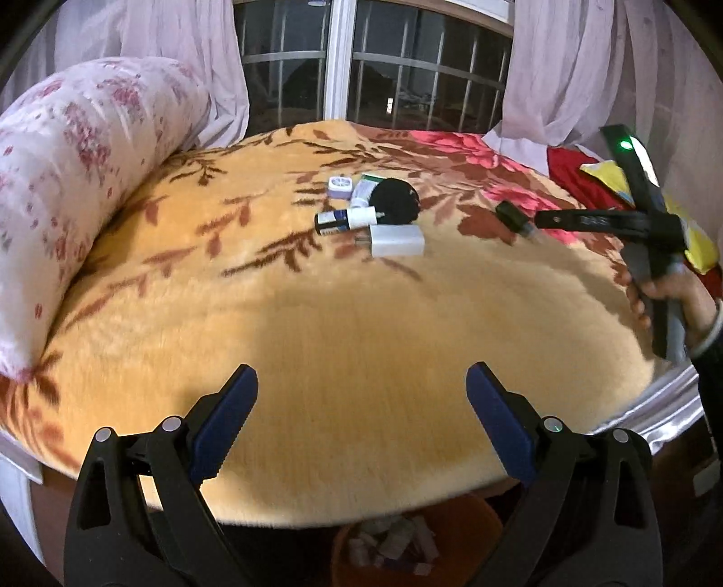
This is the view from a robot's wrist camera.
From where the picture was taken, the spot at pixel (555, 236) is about 36 cm away.
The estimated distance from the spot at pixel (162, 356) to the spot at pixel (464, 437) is 18 cm.
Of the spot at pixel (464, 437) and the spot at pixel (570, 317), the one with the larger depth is the spot at pixel (570, 317).
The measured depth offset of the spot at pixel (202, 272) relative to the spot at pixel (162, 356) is 7 cm.
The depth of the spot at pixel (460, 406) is 14 cm.
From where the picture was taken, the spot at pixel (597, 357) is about 16 cm away.
